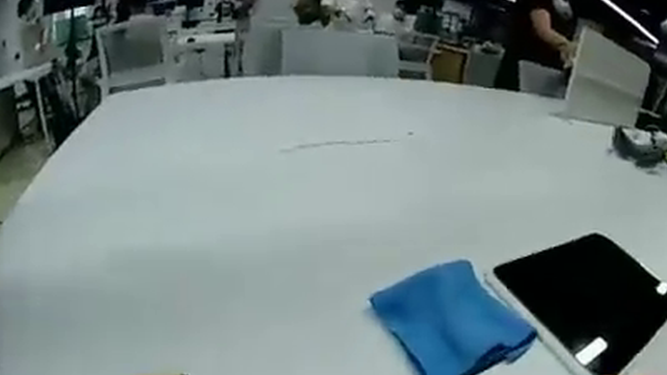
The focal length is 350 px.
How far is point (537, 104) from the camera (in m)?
1.316
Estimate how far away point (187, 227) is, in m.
0.362
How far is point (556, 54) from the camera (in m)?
1.566
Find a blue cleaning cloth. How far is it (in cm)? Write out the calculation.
Position in the image: (457, 330)
Endpoints: (419, 272), (487, 367)
Span in pixels = sqrt((487 - 419)**2 + (367 - 272)**2) = 117 px
Actual span ~ 9.4 cm
Depth = focal length * actual span / span in pixels = 350 * 9.4 / 117 = 28.1 cm
